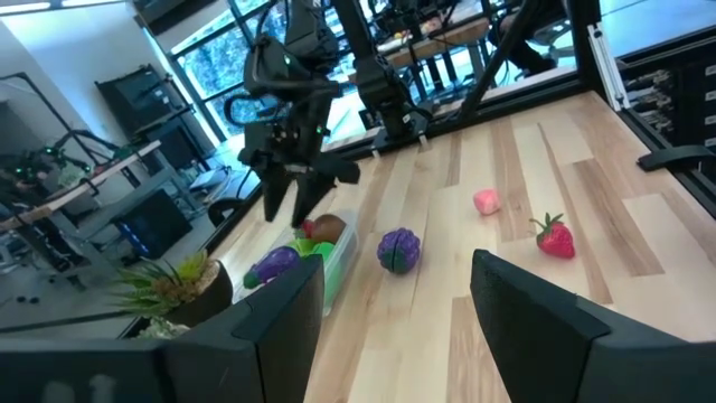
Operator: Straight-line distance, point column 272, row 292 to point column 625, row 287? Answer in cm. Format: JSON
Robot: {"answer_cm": 33.0}
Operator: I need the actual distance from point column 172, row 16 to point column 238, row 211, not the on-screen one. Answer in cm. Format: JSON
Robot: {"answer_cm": 505.5}
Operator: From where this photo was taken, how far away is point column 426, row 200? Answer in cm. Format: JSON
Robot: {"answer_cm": 55.0}
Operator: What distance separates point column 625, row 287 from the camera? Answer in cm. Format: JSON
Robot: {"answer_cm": 29.9}
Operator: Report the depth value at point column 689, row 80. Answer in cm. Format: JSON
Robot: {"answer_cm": 57.8}
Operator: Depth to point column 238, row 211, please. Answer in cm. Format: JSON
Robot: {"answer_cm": 81.6}
